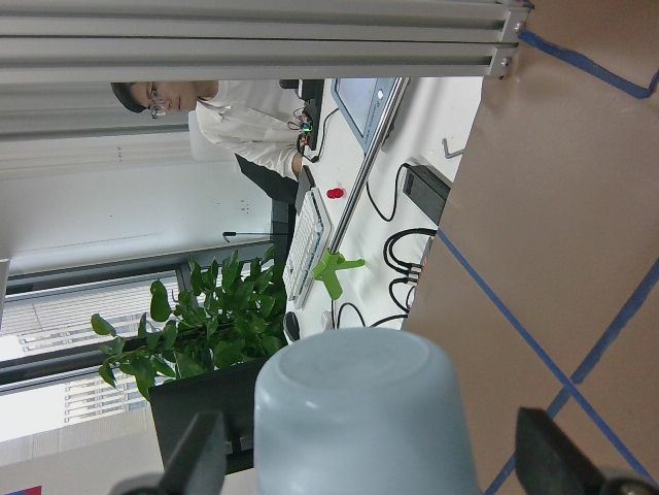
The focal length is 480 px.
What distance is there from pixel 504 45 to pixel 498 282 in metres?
0.23

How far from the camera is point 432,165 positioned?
721 millimetres

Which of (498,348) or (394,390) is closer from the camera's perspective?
(394,390)

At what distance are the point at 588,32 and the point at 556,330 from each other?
256 millimetres

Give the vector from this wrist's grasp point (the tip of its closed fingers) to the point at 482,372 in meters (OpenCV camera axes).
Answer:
(0.165, 0.089, 0.402)

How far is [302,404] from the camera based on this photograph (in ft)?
0.38

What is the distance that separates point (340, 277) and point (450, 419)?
3.353 feet

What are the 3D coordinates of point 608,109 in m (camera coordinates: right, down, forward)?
(0.212, -0.106, 0.367)

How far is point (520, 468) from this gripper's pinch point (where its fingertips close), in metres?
0.05

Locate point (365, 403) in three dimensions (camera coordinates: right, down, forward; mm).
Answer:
(8, 37, 114)

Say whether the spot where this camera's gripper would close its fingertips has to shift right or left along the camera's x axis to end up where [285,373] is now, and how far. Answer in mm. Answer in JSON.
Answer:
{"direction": "left", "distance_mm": 24}

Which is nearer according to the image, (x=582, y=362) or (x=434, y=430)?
(x=434, y=430)

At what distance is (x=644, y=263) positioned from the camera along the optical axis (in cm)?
35.9

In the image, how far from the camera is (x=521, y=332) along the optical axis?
19.38 inches

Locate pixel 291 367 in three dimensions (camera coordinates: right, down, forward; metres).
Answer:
(-0.011, 0.032, 0.128)

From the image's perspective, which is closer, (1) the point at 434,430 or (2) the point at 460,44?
(1) the point at 434,430

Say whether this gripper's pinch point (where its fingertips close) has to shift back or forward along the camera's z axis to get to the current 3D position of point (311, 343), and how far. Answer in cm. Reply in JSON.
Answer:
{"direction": "back", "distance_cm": 2.0}

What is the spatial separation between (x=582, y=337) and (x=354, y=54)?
31.0 cm

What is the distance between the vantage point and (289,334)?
1587 mm

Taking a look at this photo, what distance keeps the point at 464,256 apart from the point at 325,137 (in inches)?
24.38

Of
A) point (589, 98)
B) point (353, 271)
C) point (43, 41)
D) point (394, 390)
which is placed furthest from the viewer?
point (353, 271)

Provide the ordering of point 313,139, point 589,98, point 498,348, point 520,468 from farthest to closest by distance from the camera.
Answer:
point 313,139 > point 498,348 > point 589,98 > point 520,468

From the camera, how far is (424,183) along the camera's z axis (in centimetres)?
69.8

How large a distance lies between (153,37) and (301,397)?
0.29 meters

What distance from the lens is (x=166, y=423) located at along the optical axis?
0.92 meters

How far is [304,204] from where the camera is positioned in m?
1.24

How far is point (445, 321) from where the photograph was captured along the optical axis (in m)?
0.62
